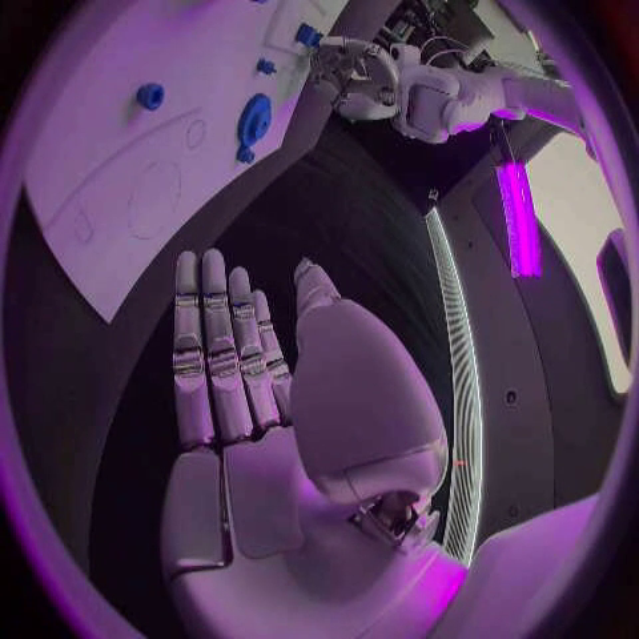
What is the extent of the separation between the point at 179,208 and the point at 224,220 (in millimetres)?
158

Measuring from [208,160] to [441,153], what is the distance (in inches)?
121.69

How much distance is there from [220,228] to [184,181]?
173 millimetres

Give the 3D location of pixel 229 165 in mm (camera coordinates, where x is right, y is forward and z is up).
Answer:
(-119, 199, 173)

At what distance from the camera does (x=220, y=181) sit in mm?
200

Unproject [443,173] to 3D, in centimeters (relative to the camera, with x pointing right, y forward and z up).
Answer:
(191.9, 191.2, 174.2)

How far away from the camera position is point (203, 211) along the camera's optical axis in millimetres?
213

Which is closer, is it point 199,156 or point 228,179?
point 199,156

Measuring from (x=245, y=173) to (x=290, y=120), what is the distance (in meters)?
0.149

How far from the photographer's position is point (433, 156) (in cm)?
182.8

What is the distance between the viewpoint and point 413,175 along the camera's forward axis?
205.7 cm

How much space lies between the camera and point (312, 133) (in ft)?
1.608

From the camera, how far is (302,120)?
0.347 metres

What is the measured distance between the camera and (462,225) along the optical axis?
5.620ft

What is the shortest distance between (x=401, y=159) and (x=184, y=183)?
112.72 inches

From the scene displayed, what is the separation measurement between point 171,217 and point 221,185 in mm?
96

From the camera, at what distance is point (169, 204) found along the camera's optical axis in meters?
0.131

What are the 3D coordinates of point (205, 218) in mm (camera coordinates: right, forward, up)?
(-171, 232, 126)

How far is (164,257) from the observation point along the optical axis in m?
0.173
